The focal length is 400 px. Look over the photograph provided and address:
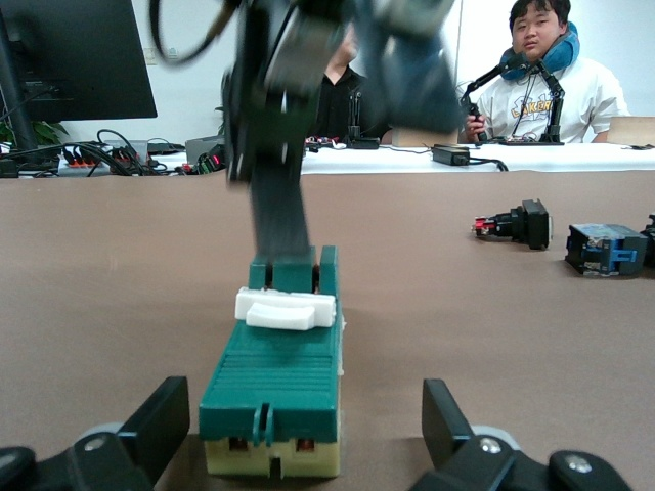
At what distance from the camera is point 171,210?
18.63 inches

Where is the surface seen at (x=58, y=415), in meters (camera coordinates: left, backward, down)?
(0.108, -0.157, 0.066)

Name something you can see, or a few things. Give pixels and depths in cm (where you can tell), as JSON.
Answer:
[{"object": "long white desk", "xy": [511, 157]}, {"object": "large black monitor", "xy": [72, 57], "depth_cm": 91.2}, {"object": "pale wall", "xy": [192, 97]}, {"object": "white T-shirt", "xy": [585, 100], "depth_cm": 145.4}]

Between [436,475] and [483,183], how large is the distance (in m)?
0.602

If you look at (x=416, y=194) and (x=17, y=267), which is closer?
(x=17, y=267)

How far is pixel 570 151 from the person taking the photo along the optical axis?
1.208 m

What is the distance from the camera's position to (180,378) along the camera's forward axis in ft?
0.477

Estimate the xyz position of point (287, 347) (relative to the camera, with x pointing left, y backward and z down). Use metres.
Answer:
(0.016, -0.149, 0.037)

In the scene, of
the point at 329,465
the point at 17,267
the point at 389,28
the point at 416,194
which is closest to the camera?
the point at 329,465

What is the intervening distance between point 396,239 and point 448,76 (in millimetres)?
220

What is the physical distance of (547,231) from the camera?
331 mm

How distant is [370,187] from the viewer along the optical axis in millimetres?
599

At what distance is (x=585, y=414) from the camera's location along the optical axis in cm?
15.6

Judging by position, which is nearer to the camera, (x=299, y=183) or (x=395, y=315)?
(x=299, y=183)

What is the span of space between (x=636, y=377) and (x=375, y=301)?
13.3 centimetres

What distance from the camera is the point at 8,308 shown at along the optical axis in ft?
0.796

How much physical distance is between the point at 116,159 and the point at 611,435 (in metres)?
0.870

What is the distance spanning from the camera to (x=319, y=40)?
0.165m
